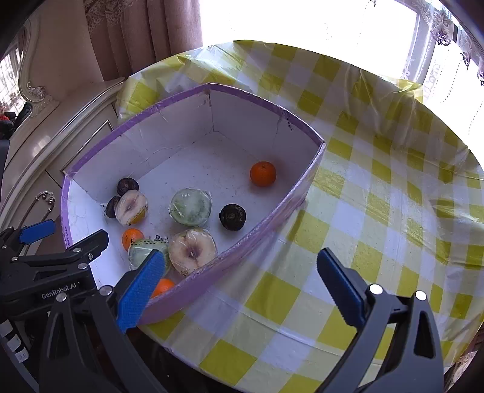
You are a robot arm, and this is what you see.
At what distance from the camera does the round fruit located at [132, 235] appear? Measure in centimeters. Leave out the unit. 23.7
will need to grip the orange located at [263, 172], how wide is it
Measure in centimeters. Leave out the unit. 4.2
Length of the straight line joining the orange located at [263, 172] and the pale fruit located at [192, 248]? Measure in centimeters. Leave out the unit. 15.5
